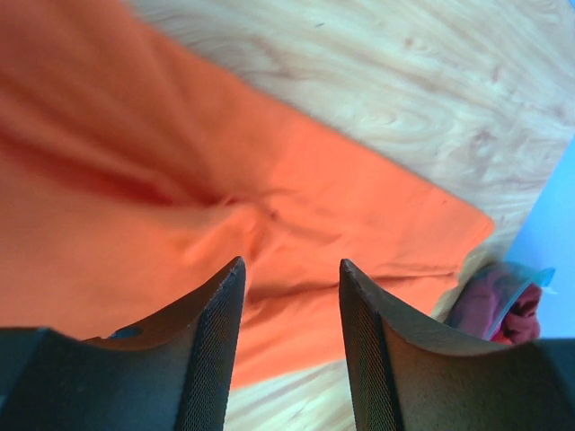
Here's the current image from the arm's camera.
Given the gripper's current pointing direction, how far ahead of the fingertips is the orange cloth near x=150, y=170?

4.1 cm

With a tolerance of 4.5 cm, is the gripper pointed at the orange cloth near x=150, y=170? True or false?

false

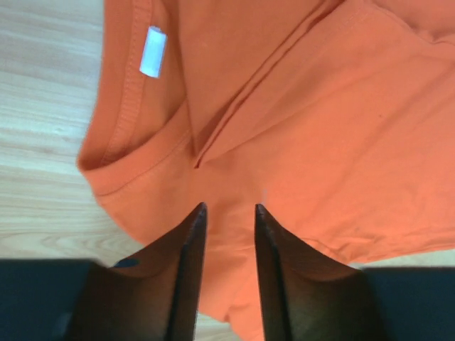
Given the gripper's current pointing direction, how far ahead of the fingertips is the orange cloth near x=310, y=109?

9.7 cm

With a tolerance of 3.9 cm, is the gripper pointed at the orange cloth near x=310, y=109? True or false?

false

